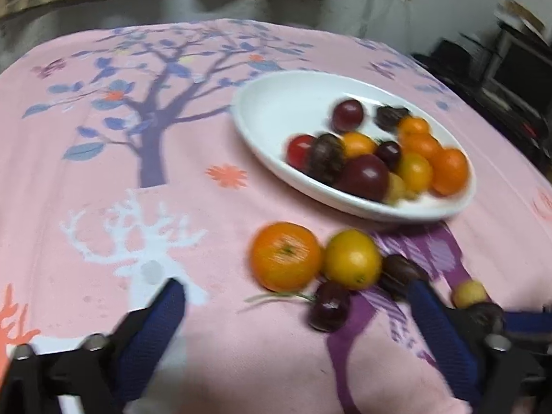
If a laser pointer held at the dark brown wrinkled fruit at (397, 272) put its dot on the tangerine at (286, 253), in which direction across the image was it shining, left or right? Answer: left
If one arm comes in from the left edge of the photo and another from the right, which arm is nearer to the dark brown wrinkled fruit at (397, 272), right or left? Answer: right
